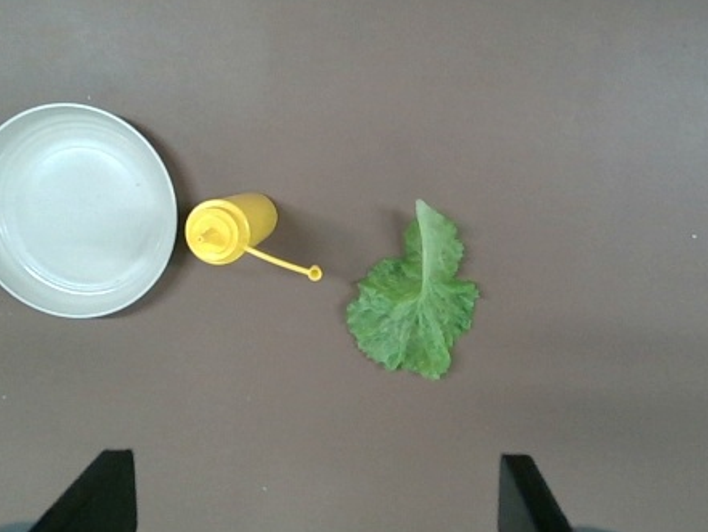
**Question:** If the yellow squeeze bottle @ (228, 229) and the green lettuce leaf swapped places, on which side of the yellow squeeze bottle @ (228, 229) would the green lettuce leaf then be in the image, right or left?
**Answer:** Left

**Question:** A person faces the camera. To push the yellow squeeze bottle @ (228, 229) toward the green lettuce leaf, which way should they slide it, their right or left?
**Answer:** Left

